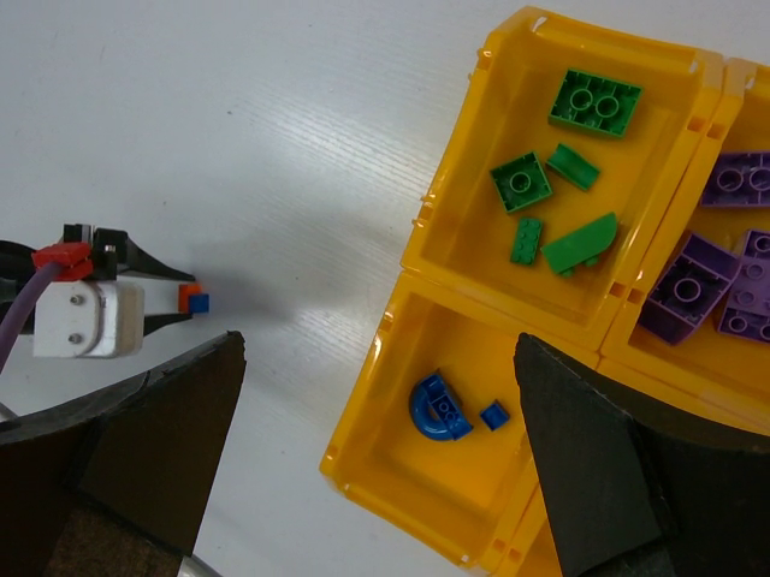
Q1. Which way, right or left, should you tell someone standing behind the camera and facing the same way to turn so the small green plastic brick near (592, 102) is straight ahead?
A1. right

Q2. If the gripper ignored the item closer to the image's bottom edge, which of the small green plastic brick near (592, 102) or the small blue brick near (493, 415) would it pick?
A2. the small green plastic brick

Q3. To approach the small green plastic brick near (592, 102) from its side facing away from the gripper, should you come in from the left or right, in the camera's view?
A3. right

